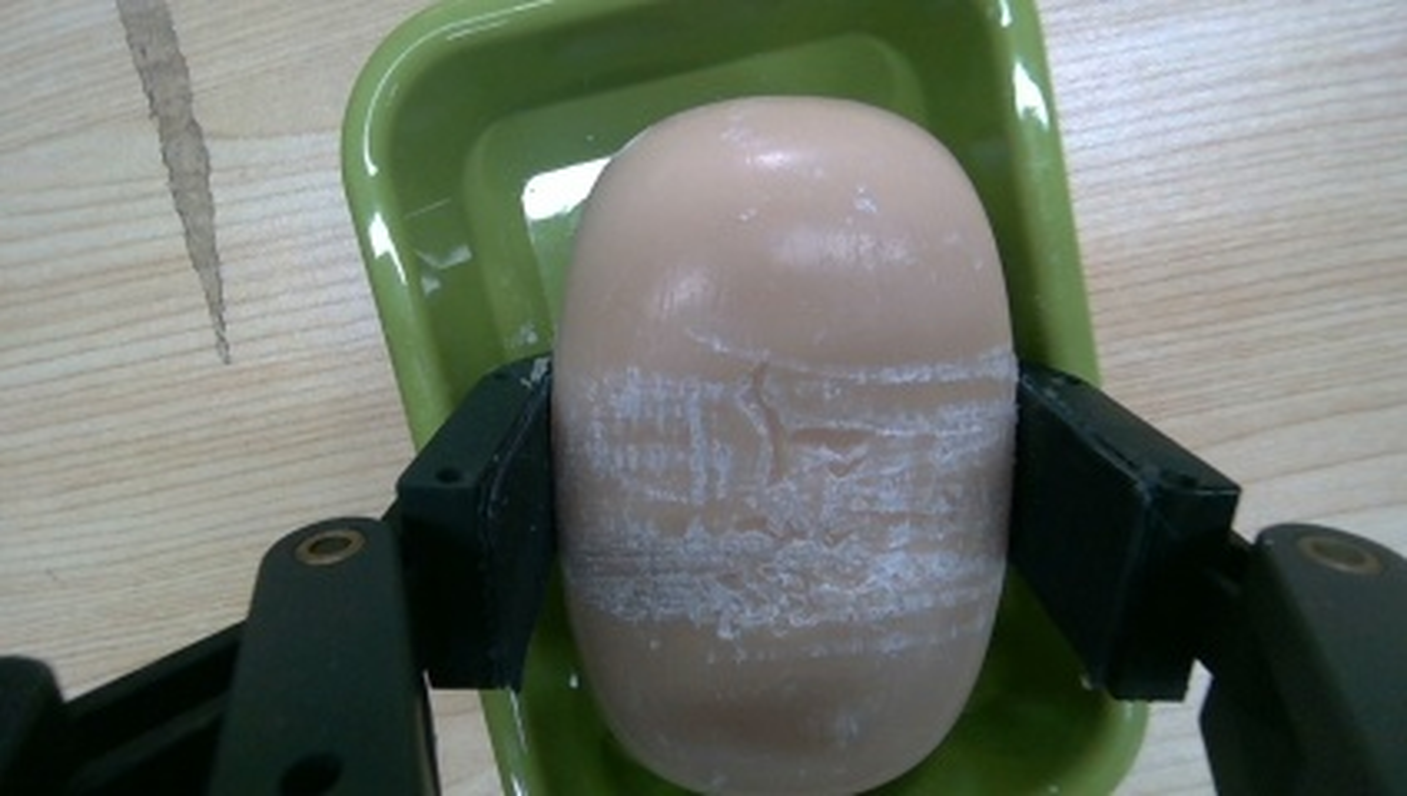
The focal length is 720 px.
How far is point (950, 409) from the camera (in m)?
0.07
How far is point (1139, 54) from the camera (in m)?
0.12
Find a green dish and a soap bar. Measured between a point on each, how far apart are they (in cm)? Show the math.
Green dish: pixel (509, 87), depth: about 10.1 cm
Soap bar: pixel (784, 389), depth: about 7.1 cm
Offset in the image plane: about 5.6 cm
Depth offset = 10.1 - 7.1 = 3.0 cm
Total distance = sqrt(offset in the image plane^2 + depth offset^2) = sqrt(5.6^2 + 3.0^2) = 6.4 cm
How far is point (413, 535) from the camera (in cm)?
6.7
